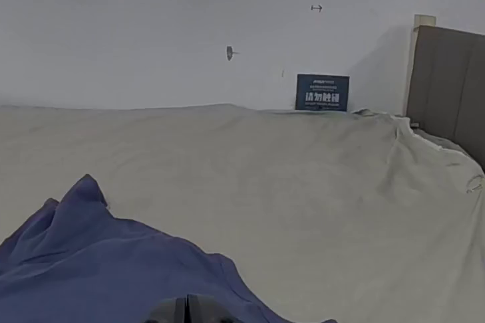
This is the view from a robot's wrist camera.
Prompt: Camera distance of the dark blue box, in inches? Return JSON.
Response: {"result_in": 47.1}

